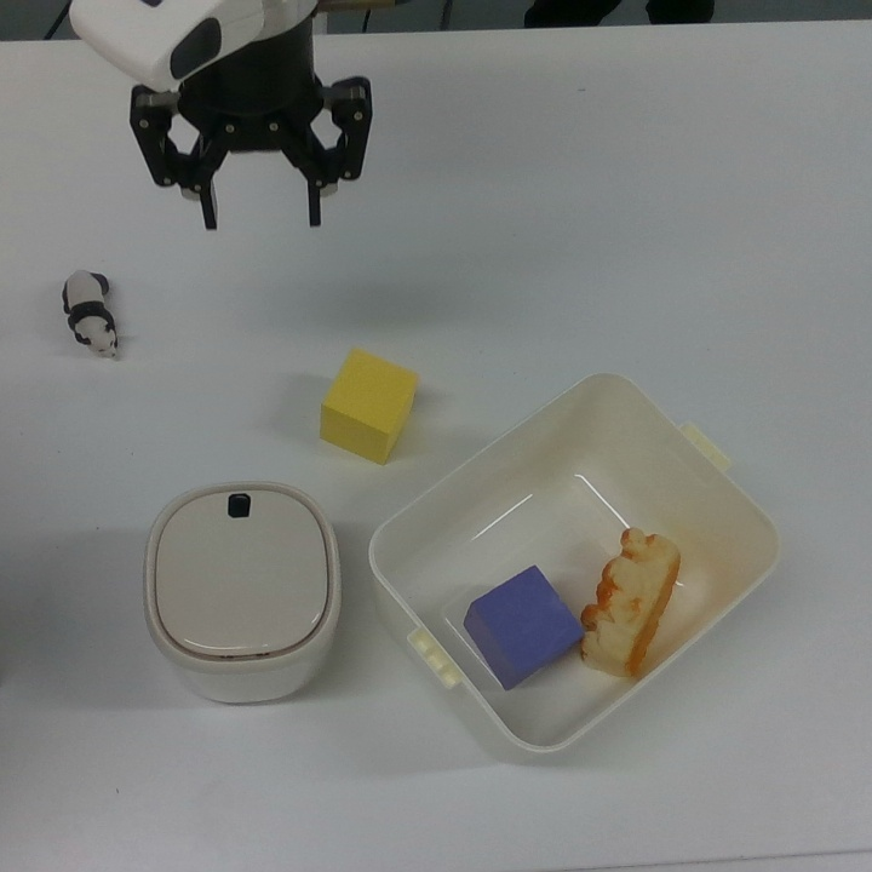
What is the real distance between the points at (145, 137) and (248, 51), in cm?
10.8
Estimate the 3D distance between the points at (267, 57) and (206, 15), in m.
0.058
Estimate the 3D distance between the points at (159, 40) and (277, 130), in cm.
13.0
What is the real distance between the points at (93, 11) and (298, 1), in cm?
9.9
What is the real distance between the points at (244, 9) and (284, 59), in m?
0.054
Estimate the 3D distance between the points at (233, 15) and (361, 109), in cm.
12.4
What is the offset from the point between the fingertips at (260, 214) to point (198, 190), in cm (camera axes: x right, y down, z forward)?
-3.7, -0.9, -3.1
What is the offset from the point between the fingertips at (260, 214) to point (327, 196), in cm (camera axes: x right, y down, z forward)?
4.4, -0.7, -2.2
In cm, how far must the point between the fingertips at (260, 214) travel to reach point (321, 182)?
6.0
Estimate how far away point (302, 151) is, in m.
0.637
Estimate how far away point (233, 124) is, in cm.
61.3
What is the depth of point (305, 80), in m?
0.588
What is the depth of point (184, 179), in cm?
66.9
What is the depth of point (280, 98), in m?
0.581
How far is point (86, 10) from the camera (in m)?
0.510
